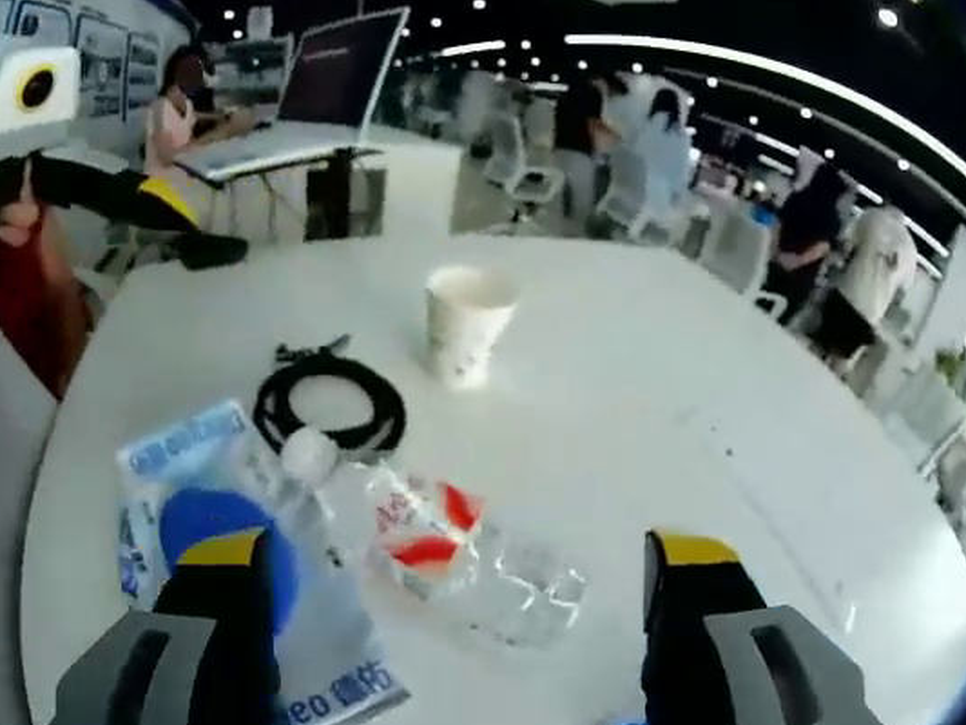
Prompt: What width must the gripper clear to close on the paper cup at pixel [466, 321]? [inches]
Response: Probably around 2.4 in.

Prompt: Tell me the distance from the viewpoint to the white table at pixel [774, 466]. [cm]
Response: Roughly 28.7 cm.

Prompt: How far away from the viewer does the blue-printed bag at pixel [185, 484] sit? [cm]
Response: Around 18.6 cm.

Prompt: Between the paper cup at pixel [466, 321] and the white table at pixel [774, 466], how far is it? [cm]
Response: Straight line: 35.0 cm.

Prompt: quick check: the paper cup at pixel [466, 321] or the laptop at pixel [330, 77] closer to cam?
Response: The paper cup is the nearer one.

